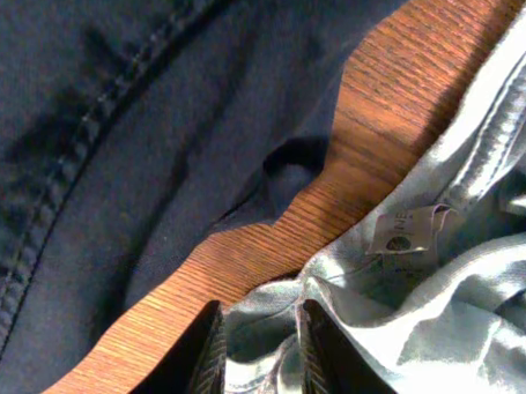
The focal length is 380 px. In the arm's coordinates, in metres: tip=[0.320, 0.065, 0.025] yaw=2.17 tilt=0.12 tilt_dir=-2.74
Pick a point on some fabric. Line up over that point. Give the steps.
Fabric: pixel (512, 324)
Spot straight below the gripper: (260, 250)
Offset right in the image ≈ 0.081 m
Offset up in the image ≈ -0.018 m
Image right, in the arm's axes = (cos(yaw), sin(yaw)) = (cos(2.17), sin(2.17)) = (-0.564, 0.826)
Image up, in the arm's axes = (-sin(yaw), cos(yaw)) = (-0.826, -0.564)
Move = offset right * image right + offset up * image up = 0.081 * (-0.564, 0.826) + (-0.018) * (-0.826, -0.564) = (-0.031, 0.077) m
Goal = tip + move = (0.320, 0.065) + (-0.031, 0.077) = (0.289, 0.142) m
Distance to move = sqrt((-0.031)^2 + 0.077^2) = 0.083 m
Lined up before the move (within 0.02 m)? 0.083 >= 0.02, so no
